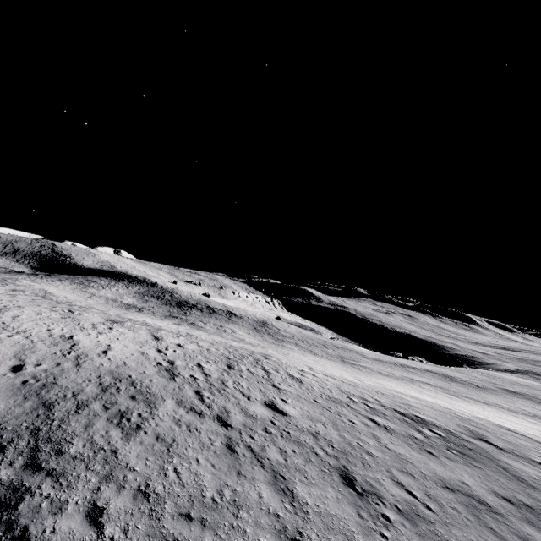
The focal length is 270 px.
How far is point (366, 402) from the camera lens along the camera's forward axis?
17.0 m

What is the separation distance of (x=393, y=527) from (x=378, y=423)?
689 centimetres

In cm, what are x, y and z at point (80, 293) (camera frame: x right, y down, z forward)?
(-3856, 472, 5497)

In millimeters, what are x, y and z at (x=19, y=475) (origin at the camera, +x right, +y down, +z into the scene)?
(-6148, 5012, 6613)

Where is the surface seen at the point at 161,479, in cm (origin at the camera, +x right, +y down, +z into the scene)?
(-298, 574, 742)

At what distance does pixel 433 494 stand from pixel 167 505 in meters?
8.70

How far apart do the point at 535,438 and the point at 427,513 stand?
17847 millimetres

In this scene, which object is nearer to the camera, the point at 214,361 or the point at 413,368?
the point at 214,361

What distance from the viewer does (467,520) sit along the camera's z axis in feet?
27.5

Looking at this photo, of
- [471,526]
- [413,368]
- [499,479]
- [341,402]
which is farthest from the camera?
[413,368]

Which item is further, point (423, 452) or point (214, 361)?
point (214, 361)

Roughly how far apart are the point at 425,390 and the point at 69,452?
3590 cm

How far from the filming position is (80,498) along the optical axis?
6.38m

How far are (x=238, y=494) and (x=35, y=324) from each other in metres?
16.9

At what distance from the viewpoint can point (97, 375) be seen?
12.1m

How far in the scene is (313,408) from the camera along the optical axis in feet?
46.1

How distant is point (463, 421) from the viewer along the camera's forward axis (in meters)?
18.5

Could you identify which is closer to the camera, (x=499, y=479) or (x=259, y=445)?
(x=259, y=445)

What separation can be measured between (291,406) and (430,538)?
7.13m

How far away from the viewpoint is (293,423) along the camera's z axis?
39.0 ft

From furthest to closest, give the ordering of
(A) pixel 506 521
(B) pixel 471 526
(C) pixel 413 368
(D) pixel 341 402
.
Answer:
(C) pixel 413 368, (D) pixel 341 402, (A) pixel 506 521, (B) pixel 471 526

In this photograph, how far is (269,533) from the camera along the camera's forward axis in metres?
6.53

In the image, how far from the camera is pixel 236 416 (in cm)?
1146
